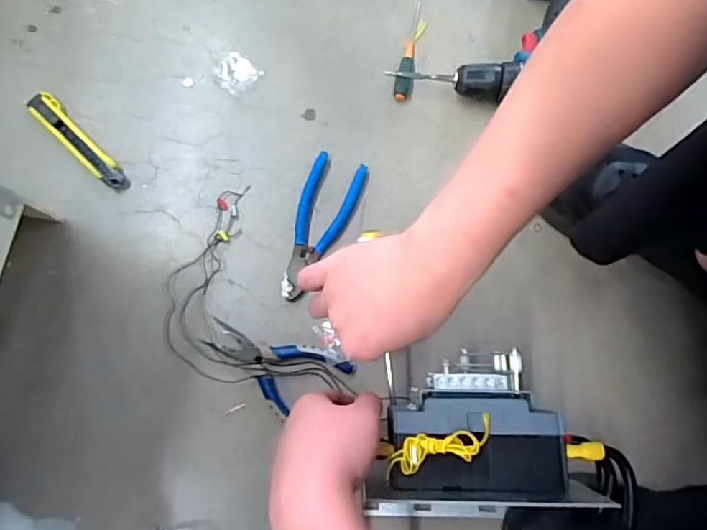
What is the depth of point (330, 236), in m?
0.565
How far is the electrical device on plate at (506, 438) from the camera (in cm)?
41.9
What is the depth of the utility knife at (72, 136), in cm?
60.3
